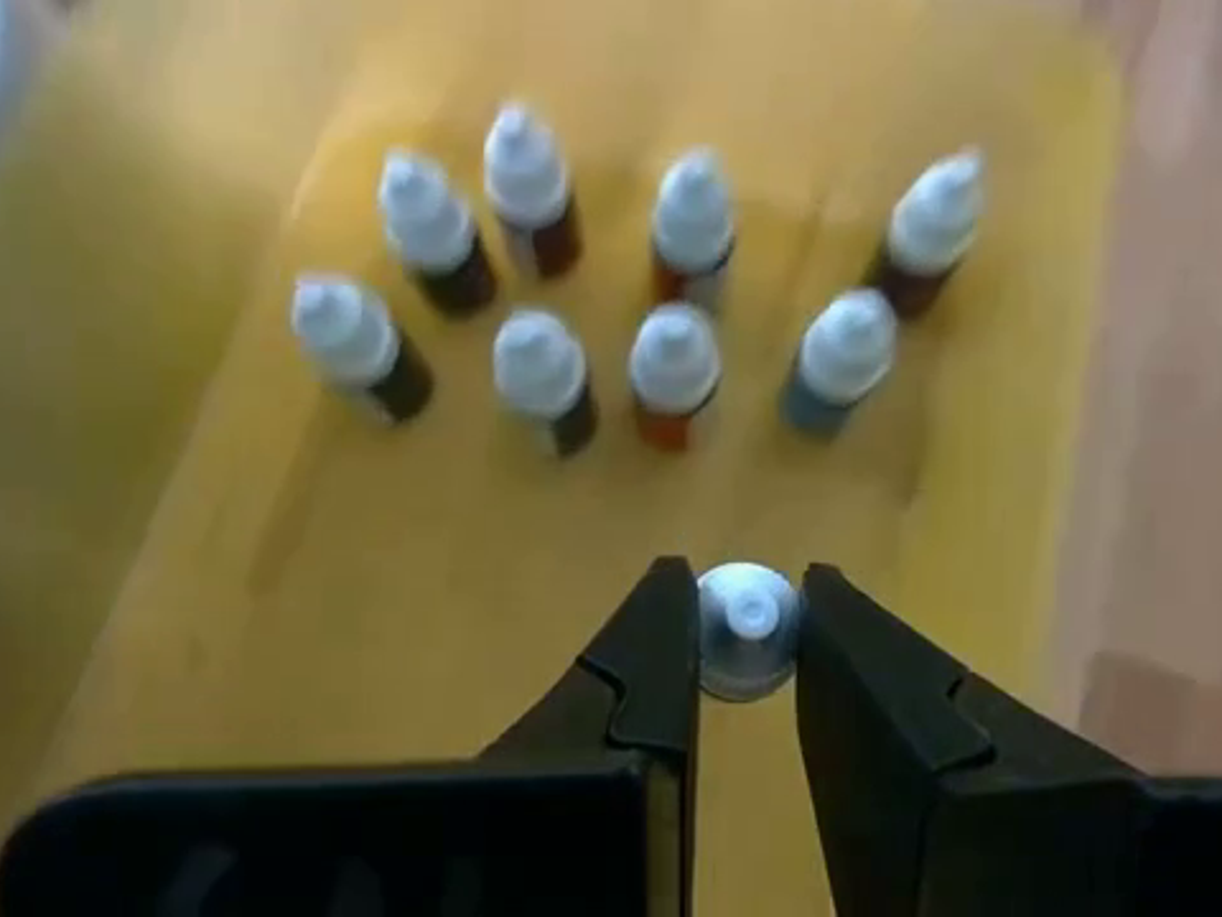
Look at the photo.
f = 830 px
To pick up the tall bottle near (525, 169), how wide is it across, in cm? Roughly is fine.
approximately 2 cm
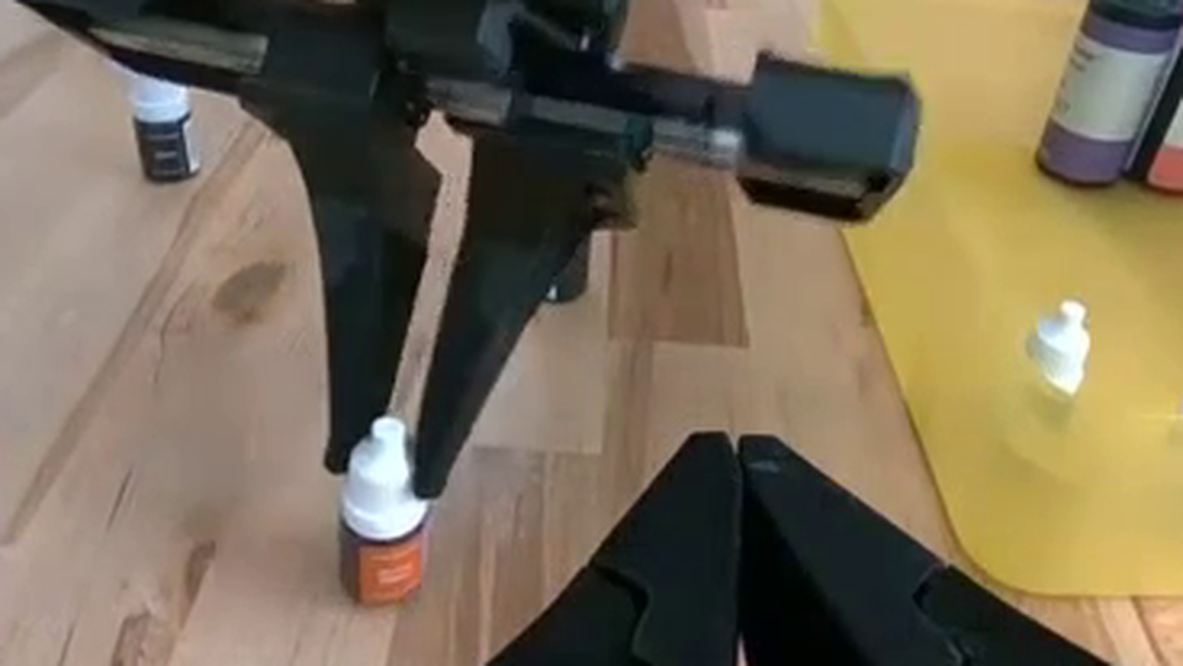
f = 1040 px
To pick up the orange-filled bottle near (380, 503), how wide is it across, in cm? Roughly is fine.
approximately 2 cm
